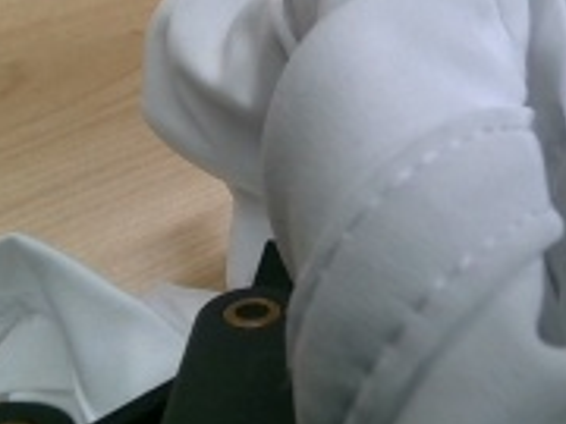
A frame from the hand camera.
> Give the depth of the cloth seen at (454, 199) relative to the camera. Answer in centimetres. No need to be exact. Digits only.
6
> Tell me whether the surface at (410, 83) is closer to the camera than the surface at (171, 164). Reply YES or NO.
YES
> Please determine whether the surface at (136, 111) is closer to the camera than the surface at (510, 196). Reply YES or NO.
NO
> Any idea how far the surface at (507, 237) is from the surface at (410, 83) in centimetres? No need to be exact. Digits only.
2
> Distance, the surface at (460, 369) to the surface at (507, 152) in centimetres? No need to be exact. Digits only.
2
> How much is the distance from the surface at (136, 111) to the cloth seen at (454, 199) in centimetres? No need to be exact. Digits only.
17
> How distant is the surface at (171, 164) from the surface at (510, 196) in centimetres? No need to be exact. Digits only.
16
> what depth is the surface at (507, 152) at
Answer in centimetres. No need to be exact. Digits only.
7
